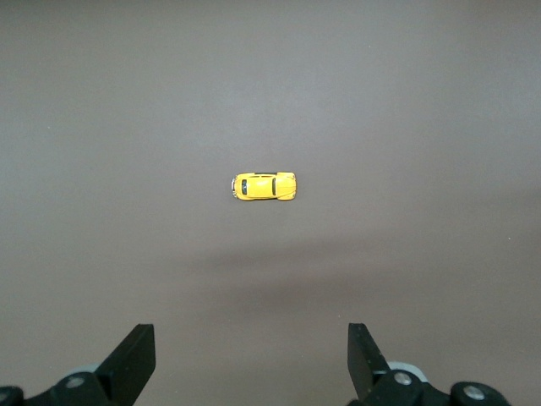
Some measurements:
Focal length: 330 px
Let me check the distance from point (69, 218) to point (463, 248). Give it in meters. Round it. 0.71
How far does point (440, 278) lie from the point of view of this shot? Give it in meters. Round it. 0.59
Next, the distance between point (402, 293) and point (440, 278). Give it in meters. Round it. 0.07
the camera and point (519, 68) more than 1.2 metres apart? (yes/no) No
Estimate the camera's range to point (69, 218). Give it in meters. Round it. 0.58
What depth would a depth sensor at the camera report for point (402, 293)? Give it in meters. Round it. 0.60
